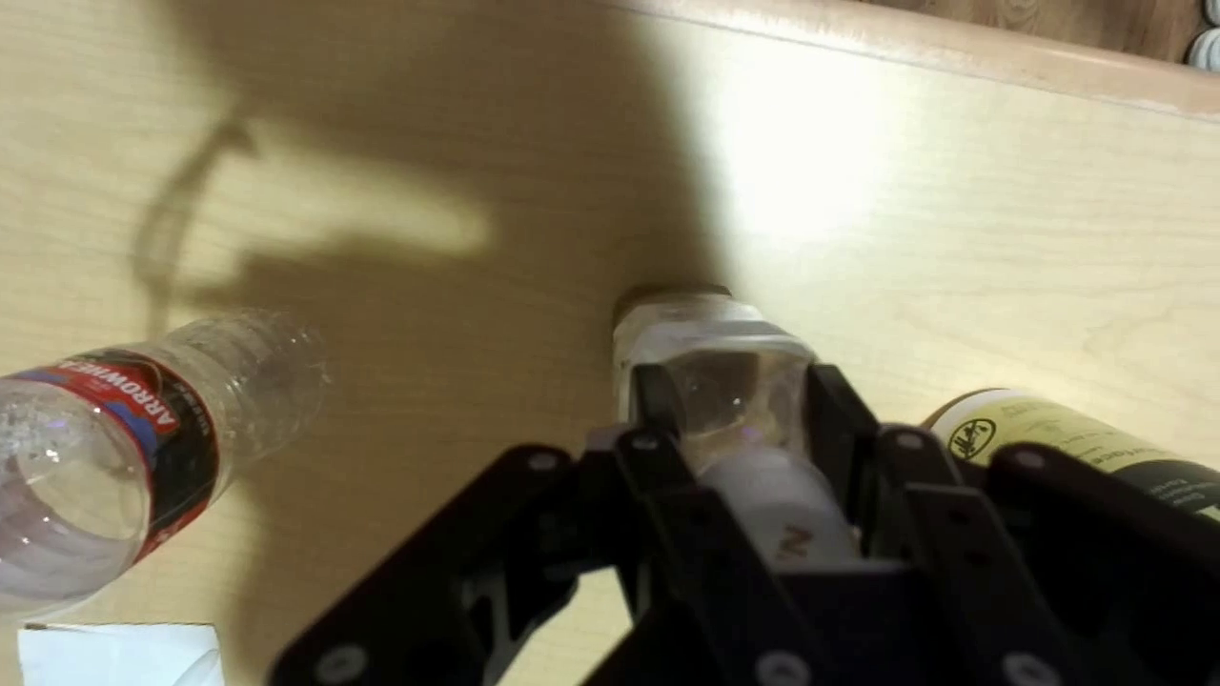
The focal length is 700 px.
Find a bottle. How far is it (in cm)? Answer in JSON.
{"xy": [137, 420], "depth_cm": 20.6}
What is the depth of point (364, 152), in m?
0.33
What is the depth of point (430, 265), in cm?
34.3
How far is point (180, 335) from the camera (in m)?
0.27
